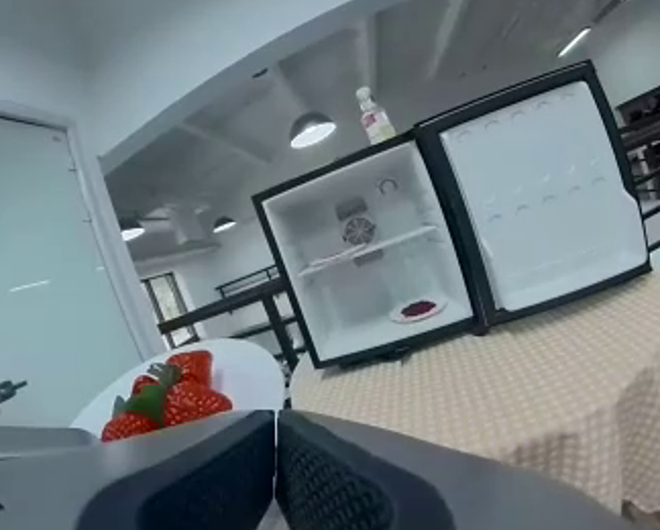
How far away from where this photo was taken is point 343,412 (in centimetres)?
60.0

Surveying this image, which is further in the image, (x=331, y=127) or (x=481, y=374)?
(x=331, y=127)

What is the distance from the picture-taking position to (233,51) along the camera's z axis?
1.403 meters

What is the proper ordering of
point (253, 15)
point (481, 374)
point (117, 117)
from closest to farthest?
point (481, 374) < point (253, 15) < point (117, 117)

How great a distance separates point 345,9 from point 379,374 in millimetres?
1683

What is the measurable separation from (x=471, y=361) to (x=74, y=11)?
10.449 feet

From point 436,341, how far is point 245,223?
14.792 ft

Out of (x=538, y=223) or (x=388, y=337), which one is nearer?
(x=538, y=223)

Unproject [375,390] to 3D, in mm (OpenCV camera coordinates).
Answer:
(102, 266, 640)

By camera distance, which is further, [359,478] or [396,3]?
[396,3]

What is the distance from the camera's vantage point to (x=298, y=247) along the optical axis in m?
0.873

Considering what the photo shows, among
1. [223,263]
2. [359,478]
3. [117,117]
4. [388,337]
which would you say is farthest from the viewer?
[223,263]

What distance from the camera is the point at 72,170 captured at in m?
1.390

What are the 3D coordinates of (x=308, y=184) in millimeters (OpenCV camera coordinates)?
(-47, -187, 703)

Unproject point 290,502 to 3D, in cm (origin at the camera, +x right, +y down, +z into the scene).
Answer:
(-1.1, 8.2, 9.1)

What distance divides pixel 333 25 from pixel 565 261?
1597mm

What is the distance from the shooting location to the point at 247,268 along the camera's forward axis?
491.5 cm

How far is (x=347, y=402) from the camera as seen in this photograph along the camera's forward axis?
0.633 m

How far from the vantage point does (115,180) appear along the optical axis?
3413 mm

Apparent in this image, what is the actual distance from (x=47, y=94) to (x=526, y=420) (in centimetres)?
247.8

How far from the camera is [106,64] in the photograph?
60.12 inches

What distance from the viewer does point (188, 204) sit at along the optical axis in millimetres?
4547

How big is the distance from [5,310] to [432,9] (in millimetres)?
4446
